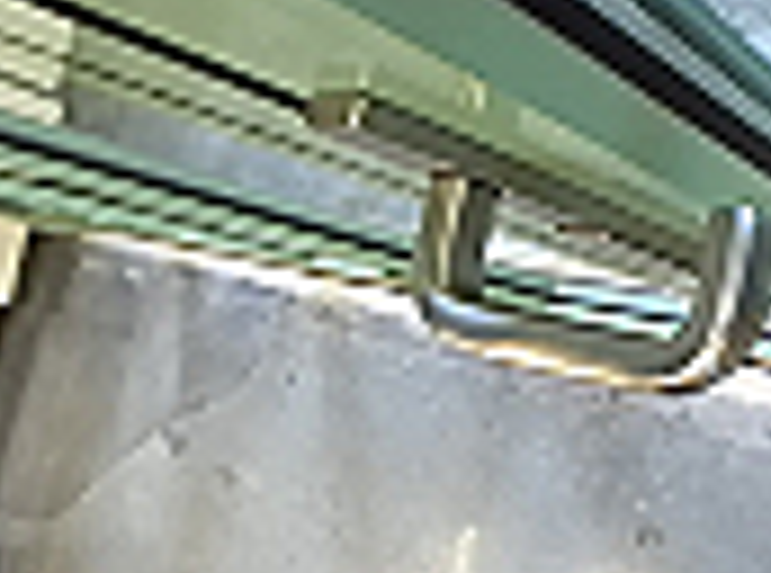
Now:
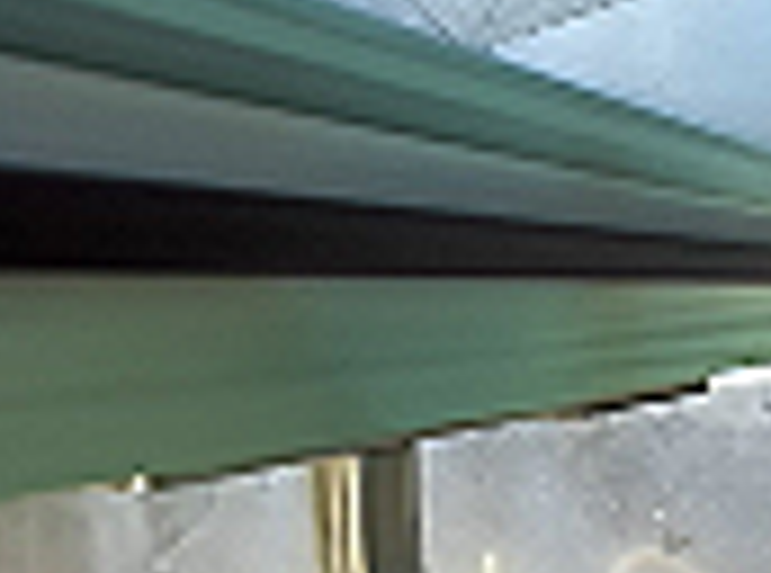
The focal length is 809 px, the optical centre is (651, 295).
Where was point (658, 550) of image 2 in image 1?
[631, 537]
